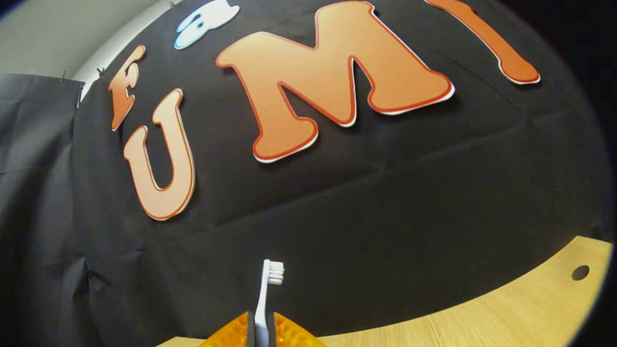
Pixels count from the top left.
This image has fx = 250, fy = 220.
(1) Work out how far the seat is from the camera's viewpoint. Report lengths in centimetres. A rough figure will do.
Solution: I can't find the seat in this picture.
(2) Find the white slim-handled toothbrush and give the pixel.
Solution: (261, 317)
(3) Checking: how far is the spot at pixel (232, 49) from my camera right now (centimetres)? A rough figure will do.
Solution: Maybe 43 cm.
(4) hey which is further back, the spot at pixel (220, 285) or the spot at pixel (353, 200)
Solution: It's the spot at pixel (220, 285).
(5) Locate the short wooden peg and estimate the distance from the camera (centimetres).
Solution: This photo doesn't show any short wooden peg.
